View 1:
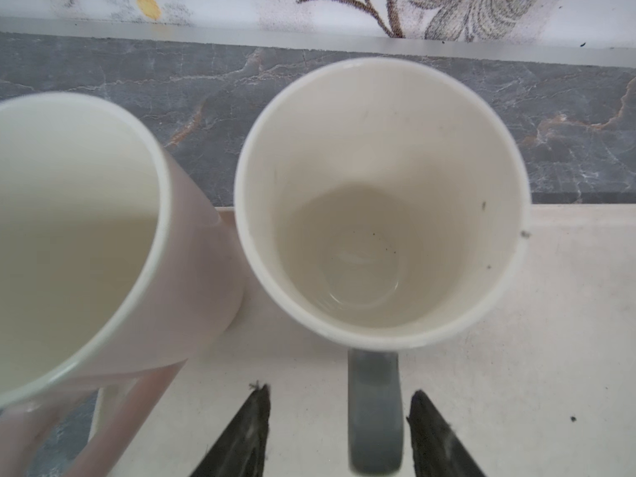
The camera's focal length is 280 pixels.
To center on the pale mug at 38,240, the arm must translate left.
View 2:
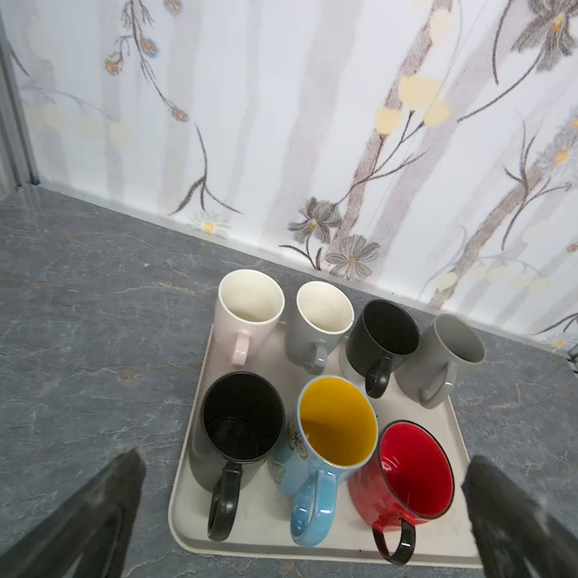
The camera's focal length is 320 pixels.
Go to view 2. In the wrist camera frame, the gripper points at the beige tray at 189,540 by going down.
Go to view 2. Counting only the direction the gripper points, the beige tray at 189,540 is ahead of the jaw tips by 103 millimetres.
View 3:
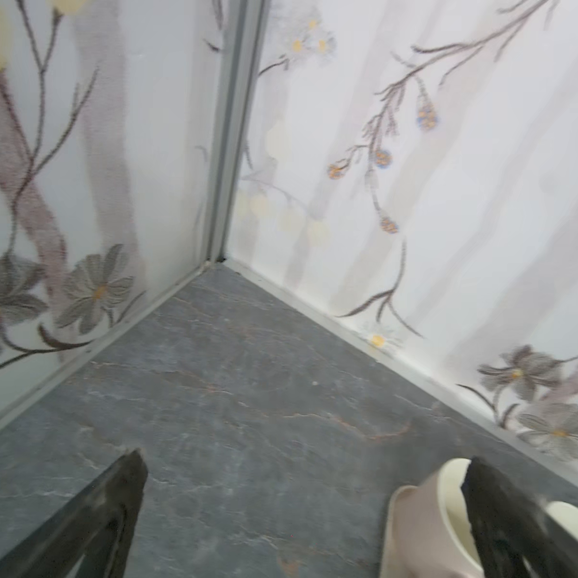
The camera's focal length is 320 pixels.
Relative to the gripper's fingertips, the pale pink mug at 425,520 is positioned 104 millimetres right, 198 millimetres down and 95 millimetres forward.
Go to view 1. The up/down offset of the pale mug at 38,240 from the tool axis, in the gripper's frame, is 43 millimetres up.
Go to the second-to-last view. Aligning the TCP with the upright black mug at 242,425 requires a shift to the left.
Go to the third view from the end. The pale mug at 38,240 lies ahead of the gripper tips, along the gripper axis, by 29 millimetres.
